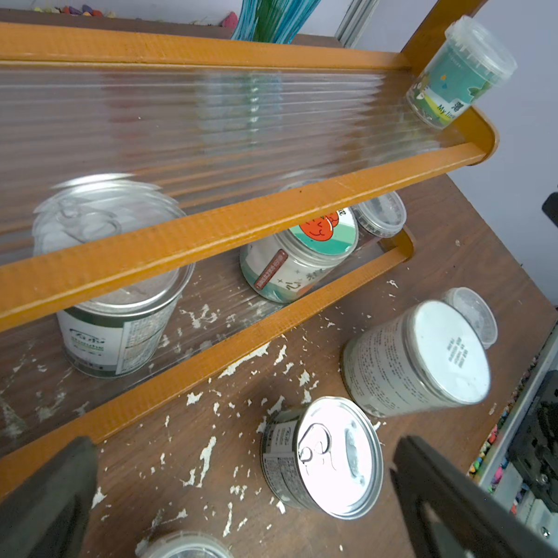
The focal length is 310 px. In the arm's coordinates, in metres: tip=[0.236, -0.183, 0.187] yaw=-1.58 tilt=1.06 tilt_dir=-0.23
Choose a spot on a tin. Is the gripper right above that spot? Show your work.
Tin: pixel (323, 458)
Spot straight below the gripper: (156, 470)
Offset right in the image ~ 0.108 m
Offset up in the image ~ 0.006 m
Image right, in the arm's axes = (cos(yaw), sin(yaw)) = (cos(-1.58), sin(-1.58)) = (-0.009, -1.000)
Image up, in the arm's axes = (-sin(yaw), cos(yaw)) = (1.000, -0.009)
Move = offset right * image right + offset up * image up = 0.108 * (-0.009, -1.000) + 0.006 * (1.000, -0.009) = (0.005, -0.108) m
Goal = tip + move = (0.236, -0.183) + (0.005, -0.108) = (0.241, -0.291) m
Length of the move = sqrt(0.005**2 + (-0.108)**2) = 0.108 m
Lined up (within 0.02 m)? 0.108 >= 0.02, so no
